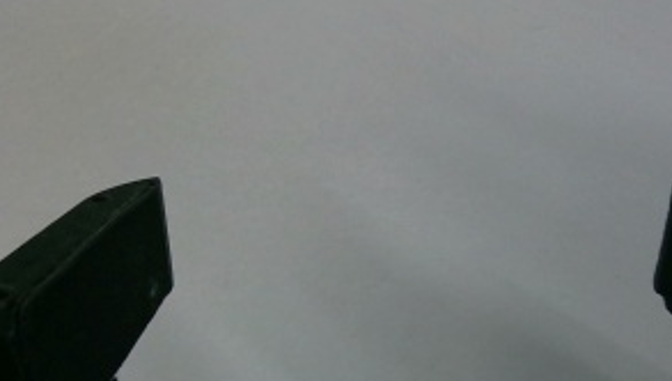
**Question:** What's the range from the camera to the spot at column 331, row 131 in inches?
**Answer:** About 7 inches

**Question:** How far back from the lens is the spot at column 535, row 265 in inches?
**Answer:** About 5 inches

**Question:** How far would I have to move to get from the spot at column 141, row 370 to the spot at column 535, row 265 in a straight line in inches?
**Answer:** About 4 inches

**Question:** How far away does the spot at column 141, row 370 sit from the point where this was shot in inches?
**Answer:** About 6 inches

